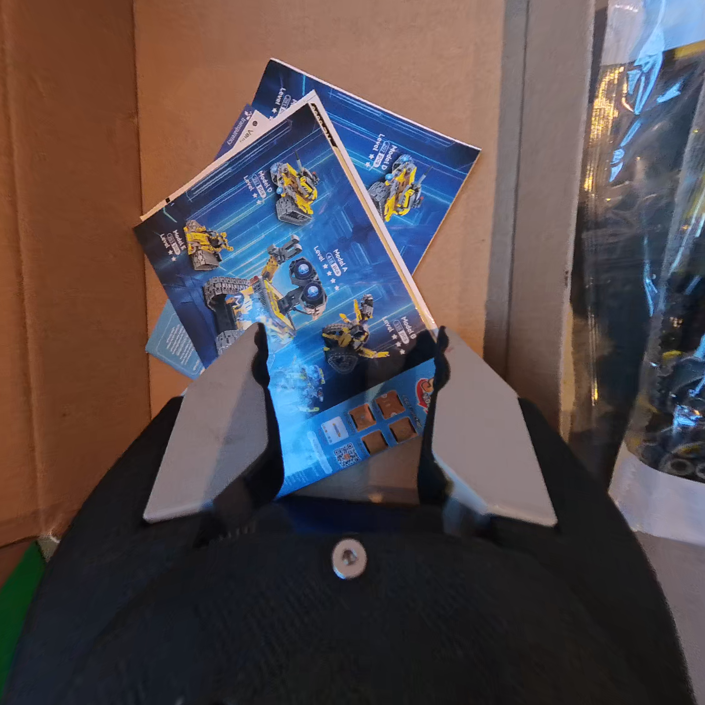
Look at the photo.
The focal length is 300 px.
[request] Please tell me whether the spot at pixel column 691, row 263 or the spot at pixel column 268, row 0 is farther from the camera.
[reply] I think the spot at pixel column 268, row 0.
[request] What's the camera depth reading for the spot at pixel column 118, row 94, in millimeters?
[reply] About 169 millimeters from the camera.
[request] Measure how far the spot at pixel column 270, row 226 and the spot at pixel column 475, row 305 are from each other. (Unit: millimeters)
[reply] Looks like 123 millimeters.
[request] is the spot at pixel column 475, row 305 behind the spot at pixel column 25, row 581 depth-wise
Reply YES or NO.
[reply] NO
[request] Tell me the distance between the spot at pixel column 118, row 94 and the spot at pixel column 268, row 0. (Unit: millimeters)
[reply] They're about 99 millimeters apart.
